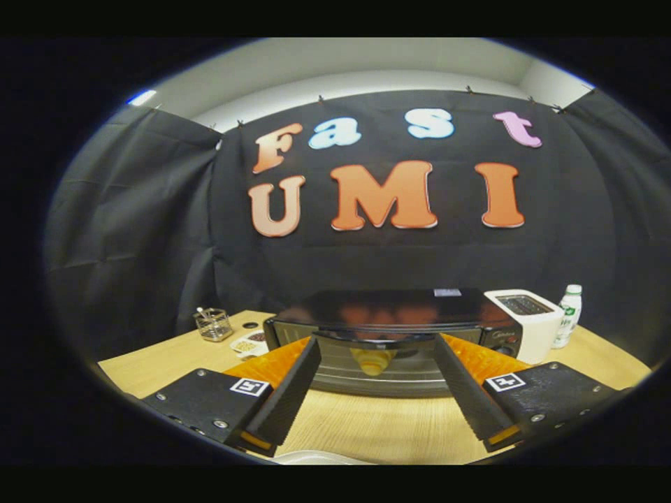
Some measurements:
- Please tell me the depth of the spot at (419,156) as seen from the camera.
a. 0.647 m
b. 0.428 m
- a
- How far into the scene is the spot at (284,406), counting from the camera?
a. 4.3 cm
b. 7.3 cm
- b
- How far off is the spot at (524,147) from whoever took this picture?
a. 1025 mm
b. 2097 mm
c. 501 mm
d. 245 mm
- c
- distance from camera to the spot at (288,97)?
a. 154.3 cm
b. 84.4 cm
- b
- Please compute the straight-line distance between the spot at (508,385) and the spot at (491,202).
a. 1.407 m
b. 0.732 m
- b
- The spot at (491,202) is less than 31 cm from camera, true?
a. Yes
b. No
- b
